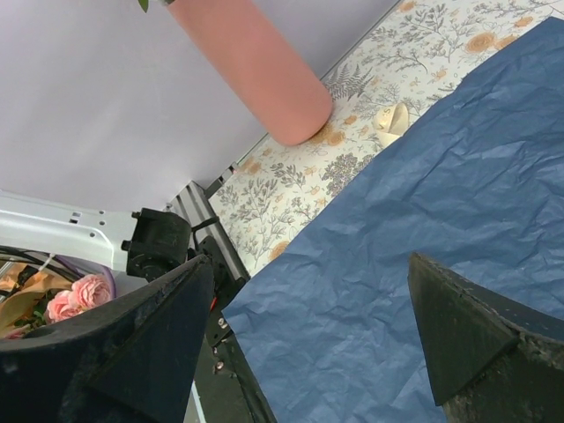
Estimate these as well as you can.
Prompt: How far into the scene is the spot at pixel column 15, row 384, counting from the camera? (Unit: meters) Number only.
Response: 0.055

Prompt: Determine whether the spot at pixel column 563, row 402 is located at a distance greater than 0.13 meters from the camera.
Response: no

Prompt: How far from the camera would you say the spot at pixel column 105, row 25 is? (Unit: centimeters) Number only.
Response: 63.4

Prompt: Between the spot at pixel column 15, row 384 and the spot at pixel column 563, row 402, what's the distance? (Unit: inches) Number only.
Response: 3.2

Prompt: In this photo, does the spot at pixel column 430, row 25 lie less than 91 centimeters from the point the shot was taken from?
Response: yes

